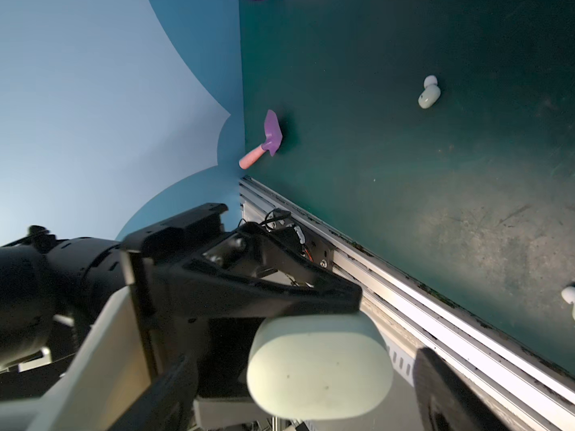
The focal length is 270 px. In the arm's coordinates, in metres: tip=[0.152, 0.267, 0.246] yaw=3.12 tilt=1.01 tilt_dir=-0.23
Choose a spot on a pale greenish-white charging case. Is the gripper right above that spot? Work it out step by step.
Pale greenish-white charging case: at (318, 364)
Where the gripper would land: (339, 353)
Offset right in the picture ≈ -0.005 m
Offset up in the picture ≈ -0.005 m
Picture right, in the arm's axes = (cos(yaw), sin(yaw)) = (cos(3.12), sin(3.12)) = (-1.000, 0.022)
Picture up, in the arm's axes = (-sin(yaw), cos(yaw)) = (-0.022, -1.000)
Move = offset right × picture right + offset up × picture up = -0.005 × (-1.000, 0.022) + (-0.005) × (-0.022, -1.000) = (0.005, 0.005) m
New position = tip + move = (0.152, 0.267) + (0.005, 0.005) = (0.157, 0.272) m
Distance to move = √(0.005² + 0.005²) = 0.007 m
Lined up (within 0.02 m)? 0.007 < 0.02, so yes
